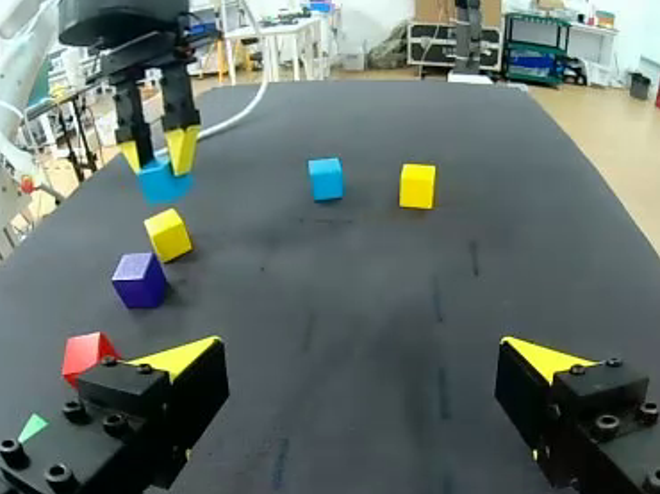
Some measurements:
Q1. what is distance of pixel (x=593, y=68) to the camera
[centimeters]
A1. 326.3

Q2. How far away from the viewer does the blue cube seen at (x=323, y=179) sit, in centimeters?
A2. 35.0

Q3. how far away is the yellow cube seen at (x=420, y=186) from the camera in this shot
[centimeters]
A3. 32.9

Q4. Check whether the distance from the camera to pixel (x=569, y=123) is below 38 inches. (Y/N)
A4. N

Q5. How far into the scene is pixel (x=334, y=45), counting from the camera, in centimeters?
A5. 368.9

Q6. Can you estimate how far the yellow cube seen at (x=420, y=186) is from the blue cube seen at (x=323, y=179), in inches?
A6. 3.5

